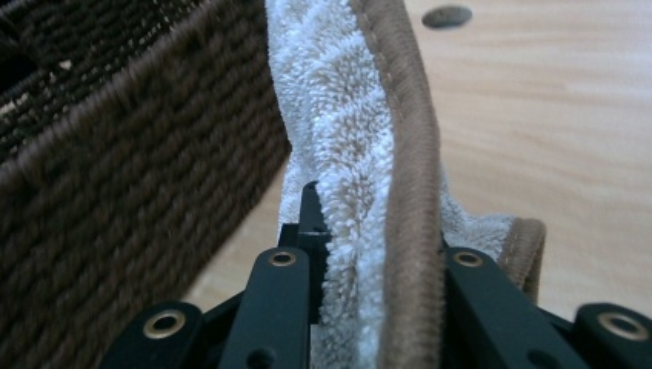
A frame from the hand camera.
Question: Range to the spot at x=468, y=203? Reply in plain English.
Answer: It's 20.8 cm away.

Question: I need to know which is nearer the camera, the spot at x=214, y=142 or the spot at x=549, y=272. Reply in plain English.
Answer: The closer one is the spot at x=549, y=272.

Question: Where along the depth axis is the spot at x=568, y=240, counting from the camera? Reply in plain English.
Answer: The depth is 18.1 cm.

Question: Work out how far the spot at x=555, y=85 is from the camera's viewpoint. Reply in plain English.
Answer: Roughly 25.3 cm.

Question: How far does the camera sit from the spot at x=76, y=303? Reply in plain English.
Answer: About 16.6 cm from the camera.

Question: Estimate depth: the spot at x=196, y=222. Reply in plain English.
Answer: Estimated at 21.0 cm.

